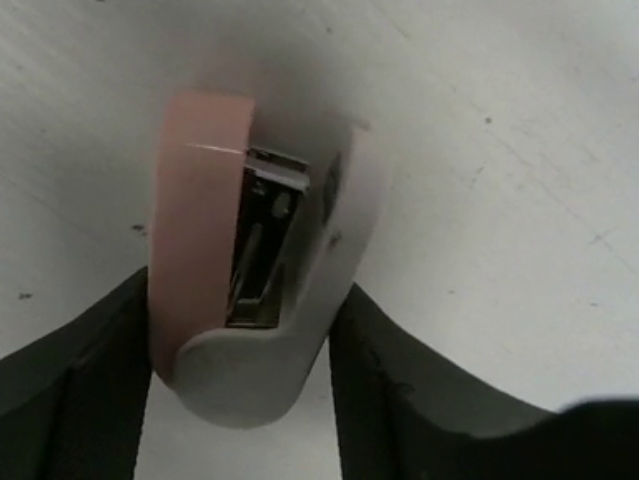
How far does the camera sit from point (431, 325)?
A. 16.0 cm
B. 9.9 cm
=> A. 16.0 cm
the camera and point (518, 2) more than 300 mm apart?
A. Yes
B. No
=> B. No
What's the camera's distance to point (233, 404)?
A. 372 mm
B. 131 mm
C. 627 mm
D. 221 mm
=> B. 131 mm
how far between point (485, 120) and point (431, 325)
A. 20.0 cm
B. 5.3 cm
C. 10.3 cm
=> B. 5.3 cm
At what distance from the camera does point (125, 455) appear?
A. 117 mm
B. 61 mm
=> A. 117 mm
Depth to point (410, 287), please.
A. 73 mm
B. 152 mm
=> B. 152 mm
